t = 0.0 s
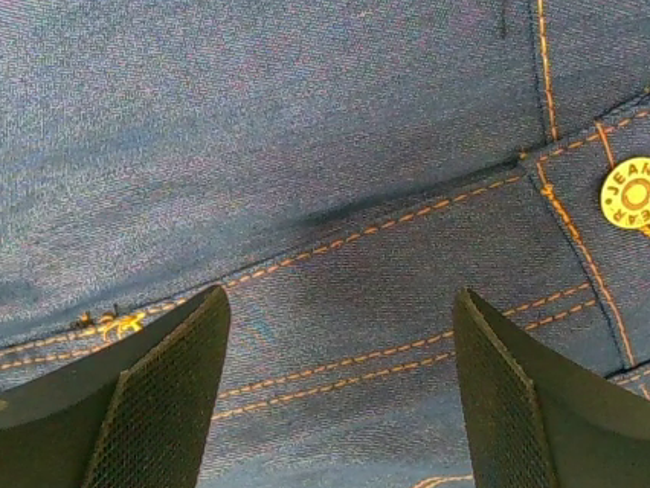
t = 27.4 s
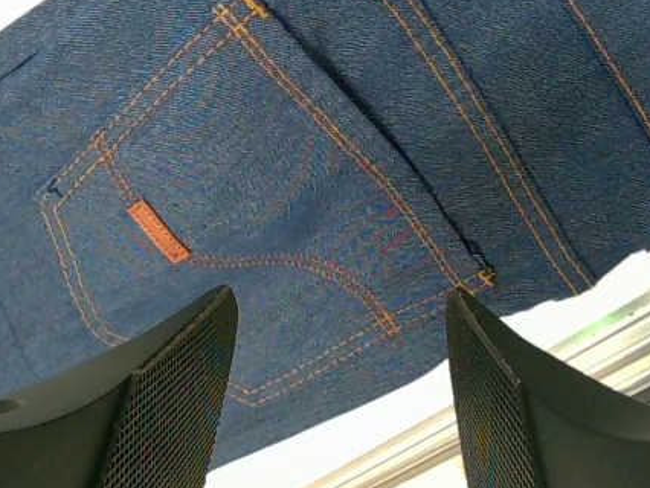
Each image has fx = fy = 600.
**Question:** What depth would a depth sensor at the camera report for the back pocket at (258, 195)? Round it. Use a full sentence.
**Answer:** The camera is separated from the back pocket at (258, 195) by 24 centimetres.

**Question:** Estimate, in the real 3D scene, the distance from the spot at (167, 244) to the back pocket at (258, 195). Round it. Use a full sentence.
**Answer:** The segment joining the spot at (167, 244) and the back pocket at (258, 195) has a length of 5 centimetres.

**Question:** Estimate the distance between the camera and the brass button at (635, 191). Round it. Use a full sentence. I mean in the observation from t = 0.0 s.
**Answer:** The distance between the lens and the brass button at (635, 191) is 16 centimetres.

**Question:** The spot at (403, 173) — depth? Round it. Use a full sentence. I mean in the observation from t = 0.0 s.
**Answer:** The distance from the camera to the spot at (403, 173) is 17 centimetres.

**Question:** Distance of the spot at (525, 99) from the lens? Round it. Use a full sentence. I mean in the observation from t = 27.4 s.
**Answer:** The spot at (525, 99) lies at roughly 20 centimetres from the camera.

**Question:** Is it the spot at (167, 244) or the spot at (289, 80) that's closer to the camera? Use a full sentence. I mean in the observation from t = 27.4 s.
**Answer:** When the spot at (167, 244) and the spot at (289, 80) are compared by distance to the camera, the closer is the spot at (289, 80).

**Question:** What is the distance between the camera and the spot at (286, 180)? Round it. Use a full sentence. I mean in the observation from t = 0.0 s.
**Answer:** Seen from the camera, the spot at (286, 180) lies at a depth of 18 centimetres.

